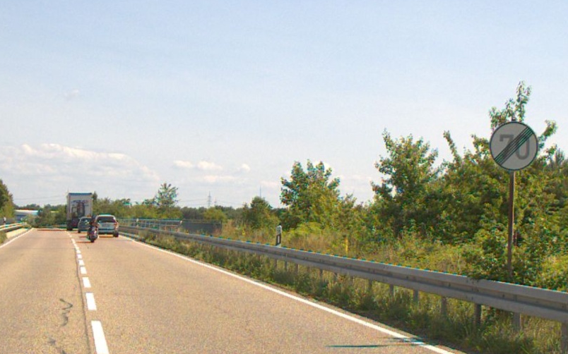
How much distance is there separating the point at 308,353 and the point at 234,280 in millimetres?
14252

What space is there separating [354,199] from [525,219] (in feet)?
78.9

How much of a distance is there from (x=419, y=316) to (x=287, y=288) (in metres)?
8.39

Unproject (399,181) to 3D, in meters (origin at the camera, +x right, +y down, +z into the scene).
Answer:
(4.03, 0.15, 40.36)

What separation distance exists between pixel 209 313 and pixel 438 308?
3850 millimetres

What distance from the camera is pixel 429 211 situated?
129ft

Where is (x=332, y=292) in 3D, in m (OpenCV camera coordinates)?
(0.87, 2.00, 20.78)

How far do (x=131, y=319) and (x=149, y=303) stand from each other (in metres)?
3.02

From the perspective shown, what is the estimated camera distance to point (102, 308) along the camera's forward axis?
61.5 feet

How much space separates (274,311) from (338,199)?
1628 inches

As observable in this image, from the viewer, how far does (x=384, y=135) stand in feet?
144

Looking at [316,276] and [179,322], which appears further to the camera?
[316,276]

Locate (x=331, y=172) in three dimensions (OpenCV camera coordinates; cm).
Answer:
(250, -22, 6052)

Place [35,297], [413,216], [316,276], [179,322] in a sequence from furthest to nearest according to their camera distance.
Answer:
[413,216] > [316,276] > [35,297] > [179,322]

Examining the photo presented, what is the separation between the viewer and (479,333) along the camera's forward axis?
14.0m

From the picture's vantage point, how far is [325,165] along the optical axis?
2382 inches

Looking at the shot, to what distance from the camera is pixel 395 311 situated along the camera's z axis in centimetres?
1669

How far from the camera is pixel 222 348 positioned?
13149mm

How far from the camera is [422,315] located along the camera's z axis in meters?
15.7

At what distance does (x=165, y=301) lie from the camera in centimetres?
2026

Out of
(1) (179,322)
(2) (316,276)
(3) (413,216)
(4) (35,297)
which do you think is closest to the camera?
(1) (179,322)
